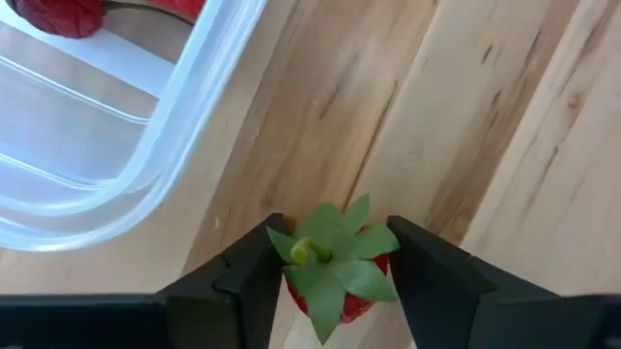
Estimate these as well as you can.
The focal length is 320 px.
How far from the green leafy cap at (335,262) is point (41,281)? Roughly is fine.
0.10 metres or so.

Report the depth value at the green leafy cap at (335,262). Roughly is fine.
The camera is 0.09 metres from the green leafy cap at (335,262).

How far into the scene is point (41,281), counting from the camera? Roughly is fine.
The camera is 0.10 metres from point (41,281).

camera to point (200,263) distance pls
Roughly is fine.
Maybe 0.10 metres.

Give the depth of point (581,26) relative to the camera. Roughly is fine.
0.10 metres.

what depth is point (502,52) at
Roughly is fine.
0.10 metres from the camera.

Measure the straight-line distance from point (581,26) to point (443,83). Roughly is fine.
It's about 0.05 metres.

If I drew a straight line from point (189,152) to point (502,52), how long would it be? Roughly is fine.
~0.10 metres

